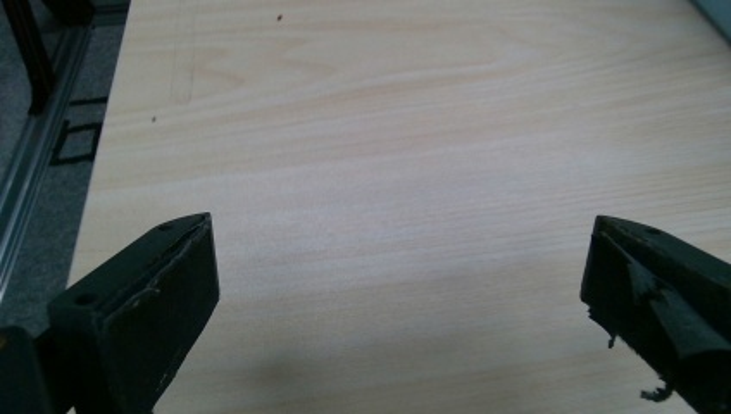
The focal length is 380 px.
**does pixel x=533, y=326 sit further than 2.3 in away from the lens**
Yes

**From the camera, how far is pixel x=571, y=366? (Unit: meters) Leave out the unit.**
0.113

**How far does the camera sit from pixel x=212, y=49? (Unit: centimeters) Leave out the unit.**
17.8

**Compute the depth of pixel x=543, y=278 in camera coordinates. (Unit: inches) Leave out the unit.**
4.9

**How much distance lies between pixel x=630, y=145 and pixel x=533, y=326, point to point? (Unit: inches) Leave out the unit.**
3.4

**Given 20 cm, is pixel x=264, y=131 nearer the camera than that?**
Yes

